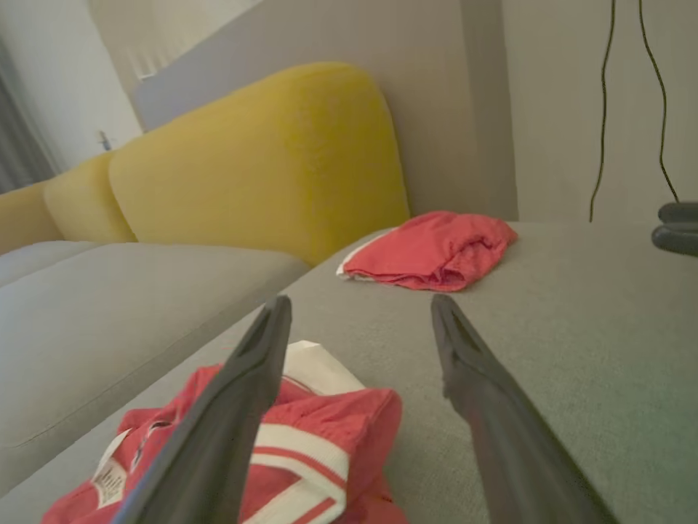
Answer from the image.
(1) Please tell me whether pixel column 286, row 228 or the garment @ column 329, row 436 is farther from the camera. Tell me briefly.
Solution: It would be pixel column 286, row 228.
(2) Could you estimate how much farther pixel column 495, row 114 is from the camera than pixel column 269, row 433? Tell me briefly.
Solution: About 63.7cm.
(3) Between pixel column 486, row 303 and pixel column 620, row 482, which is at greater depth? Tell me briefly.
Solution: The farther one is pixel column 486, row 303.
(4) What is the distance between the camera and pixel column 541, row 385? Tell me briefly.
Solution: The camera is 23.5cm from pixel column 541, row 385.
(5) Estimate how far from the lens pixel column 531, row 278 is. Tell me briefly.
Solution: 35.9cm, roughly.
